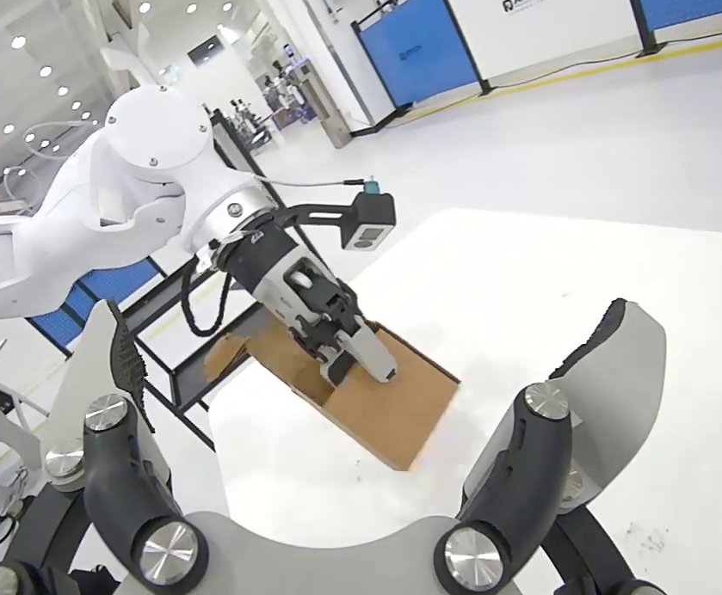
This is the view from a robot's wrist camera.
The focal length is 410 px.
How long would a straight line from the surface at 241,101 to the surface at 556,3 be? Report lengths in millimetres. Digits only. 3766
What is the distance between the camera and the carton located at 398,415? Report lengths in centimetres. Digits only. 36.3
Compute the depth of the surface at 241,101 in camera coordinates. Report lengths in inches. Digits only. 198.6
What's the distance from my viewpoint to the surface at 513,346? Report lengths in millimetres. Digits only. 465
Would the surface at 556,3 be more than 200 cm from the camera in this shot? yes
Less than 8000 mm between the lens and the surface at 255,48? yes
